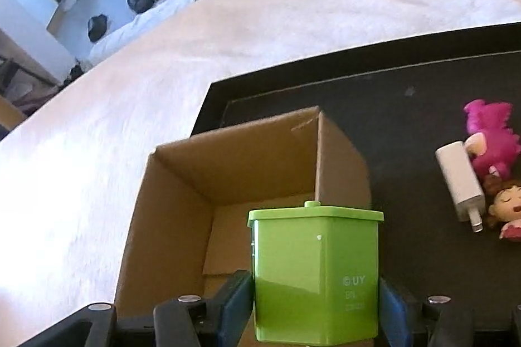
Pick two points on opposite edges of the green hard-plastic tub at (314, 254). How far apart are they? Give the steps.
Actual size: about 3.8 cm
Edge pixels: (253, 273), (378, 273)
Size in pixels = 378 - 253 = 125 px
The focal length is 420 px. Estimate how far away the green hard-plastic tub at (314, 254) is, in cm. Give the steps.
Depth = focal length * actual size / size in pixels = 420 * 3.8 / 125 = 12.8 cm
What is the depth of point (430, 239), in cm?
27.4
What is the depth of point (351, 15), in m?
0.423
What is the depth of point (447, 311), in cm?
8.6
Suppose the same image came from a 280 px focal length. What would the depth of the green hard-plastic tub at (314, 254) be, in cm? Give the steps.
Depth = focal length * actual size / size in pixels = 280 * 3.8 / 125 = 8.5 cm
